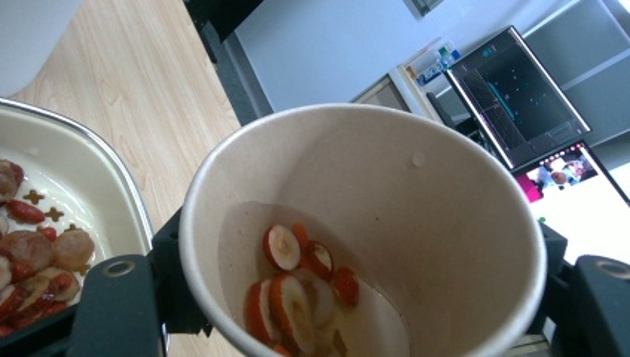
farthest of pixel <135, 272> and pixel <544, 203> ... pixel <544, 203>
pixel <179, 317>-pixel <531, 40> closer to camera ... pixel <179, 317>
pixel <531, 40> to pixel <179, 317> dist (metres) ... 2.128
pixel <57, 262> distance to camera (metres) ... 0.135
pixel <352, 66> range from camera (metres) ... 1.447
distance camera to pixel <615, 272> (metres) ... 0.061
Euclidean pixel <352, 66>–pixel <544, 203> (metres) ... 1.031
measured distance pixel <57, 262> to pixel <615, 272> (metres) ... 0.183
